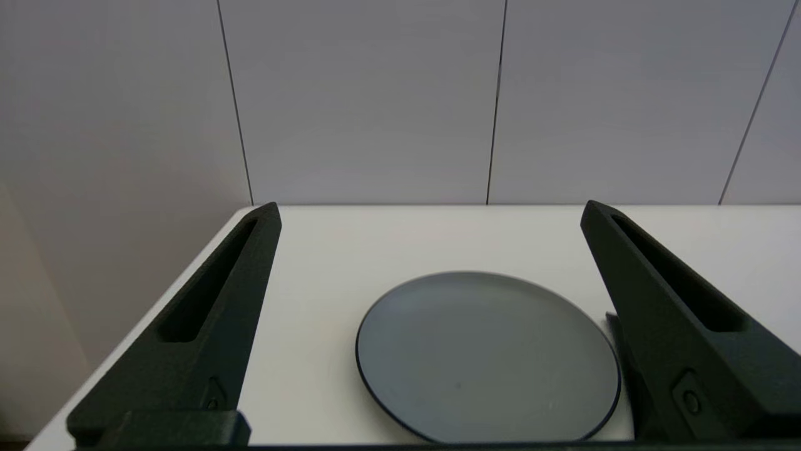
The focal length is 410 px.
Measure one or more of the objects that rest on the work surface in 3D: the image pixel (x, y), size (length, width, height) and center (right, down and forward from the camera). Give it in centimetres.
1. gray round plate: [465, 356]; [21.8, 19.0, 2.1]; [7.3, 11.1, 37.2] cm

